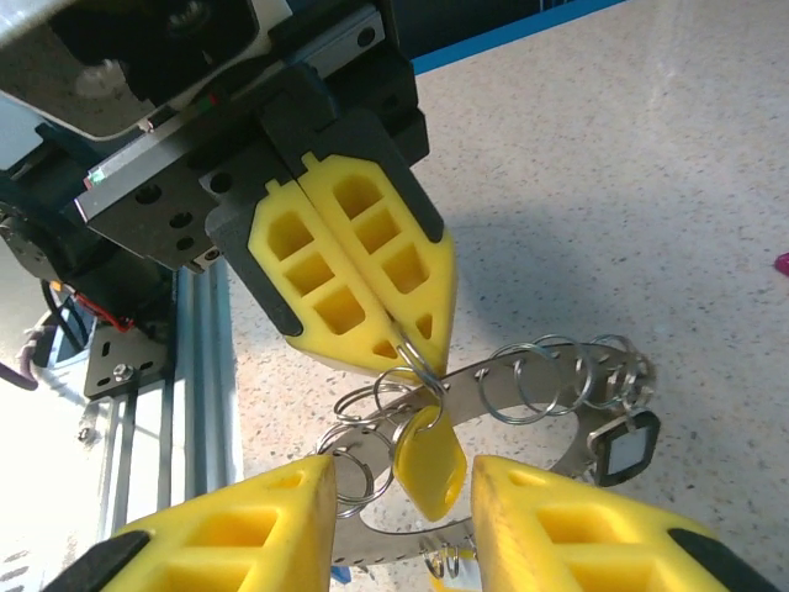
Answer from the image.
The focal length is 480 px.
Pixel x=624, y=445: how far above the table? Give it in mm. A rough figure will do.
118 mm
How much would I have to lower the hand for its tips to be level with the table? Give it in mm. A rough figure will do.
182 mm
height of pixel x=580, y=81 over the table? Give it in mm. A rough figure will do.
0 mm
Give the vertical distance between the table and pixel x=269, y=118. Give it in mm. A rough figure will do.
220 mm
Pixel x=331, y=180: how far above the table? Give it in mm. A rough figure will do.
207 mm
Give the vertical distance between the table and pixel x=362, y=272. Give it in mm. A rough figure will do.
190 mm
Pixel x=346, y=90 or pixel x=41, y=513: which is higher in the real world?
pixel x=346, y=90
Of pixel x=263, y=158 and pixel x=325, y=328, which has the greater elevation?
pixel x=263, y=158
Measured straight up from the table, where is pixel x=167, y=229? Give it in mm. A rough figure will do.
198 mm
